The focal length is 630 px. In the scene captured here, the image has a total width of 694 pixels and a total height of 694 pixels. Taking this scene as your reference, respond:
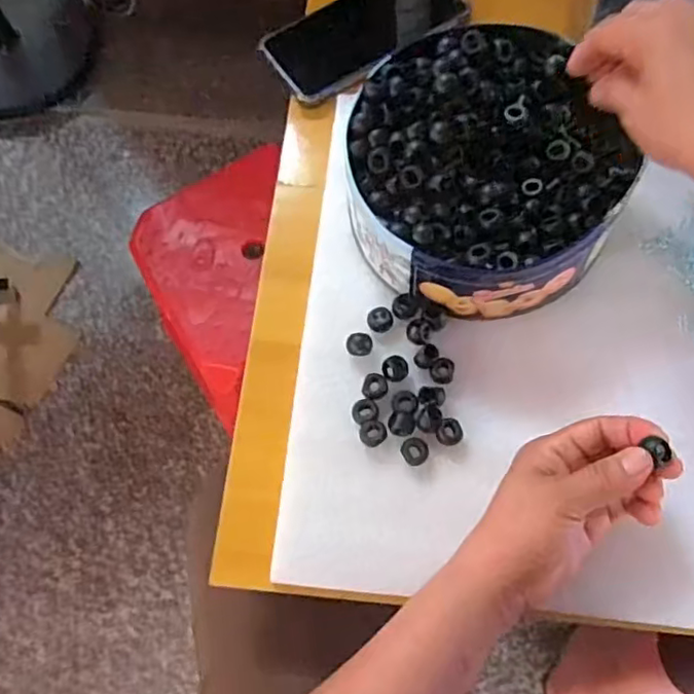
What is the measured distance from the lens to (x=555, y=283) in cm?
41.4

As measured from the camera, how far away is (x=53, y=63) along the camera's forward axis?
3.739 feet

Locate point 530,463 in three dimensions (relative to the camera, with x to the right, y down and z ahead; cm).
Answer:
(10.6, 6.7, 36.0)

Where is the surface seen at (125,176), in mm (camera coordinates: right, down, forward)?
(-389, -300, 1142)

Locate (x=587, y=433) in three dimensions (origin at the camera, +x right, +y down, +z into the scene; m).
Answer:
(0.141, 0.051, 0.363)

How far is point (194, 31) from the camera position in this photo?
3.649 feet

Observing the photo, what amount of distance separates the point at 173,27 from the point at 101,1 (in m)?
0.119

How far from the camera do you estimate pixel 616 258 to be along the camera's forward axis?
452 mm

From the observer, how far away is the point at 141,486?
947 millimetres

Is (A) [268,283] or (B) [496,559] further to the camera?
(A) [268,283]

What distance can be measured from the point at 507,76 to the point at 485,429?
0.791ft

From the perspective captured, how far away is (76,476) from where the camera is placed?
3.168 ft

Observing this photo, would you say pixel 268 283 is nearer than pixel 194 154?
Yes

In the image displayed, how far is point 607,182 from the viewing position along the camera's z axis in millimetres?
435

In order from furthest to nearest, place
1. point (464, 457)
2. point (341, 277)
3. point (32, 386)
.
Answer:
point (32, 386) → point (341, 277) → point (464, 457)

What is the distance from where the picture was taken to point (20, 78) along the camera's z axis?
44.78 inches

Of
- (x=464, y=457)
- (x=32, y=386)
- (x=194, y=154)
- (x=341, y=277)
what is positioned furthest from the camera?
(x=194, y=154)

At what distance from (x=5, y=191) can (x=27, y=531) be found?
595mm

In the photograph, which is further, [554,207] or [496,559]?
[554,207]

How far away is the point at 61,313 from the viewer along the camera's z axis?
3.481 feet

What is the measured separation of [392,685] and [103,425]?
0.774m

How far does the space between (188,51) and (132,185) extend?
9.91 inches
